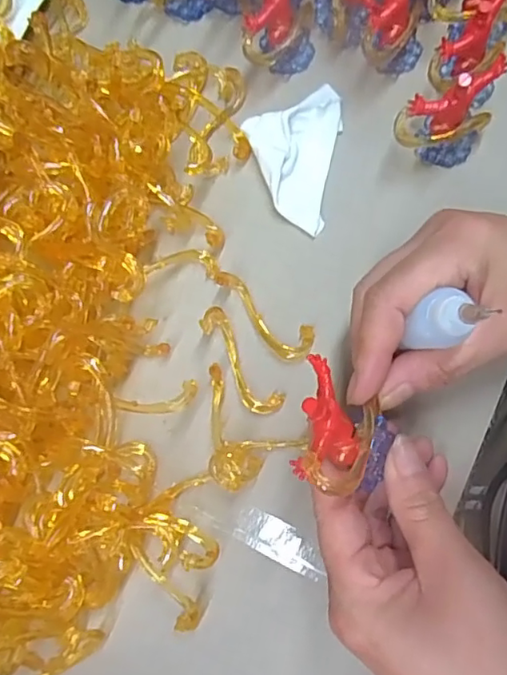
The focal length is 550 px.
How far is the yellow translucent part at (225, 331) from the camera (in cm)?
27.4
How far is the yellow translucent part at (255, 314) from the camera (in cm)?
28.0
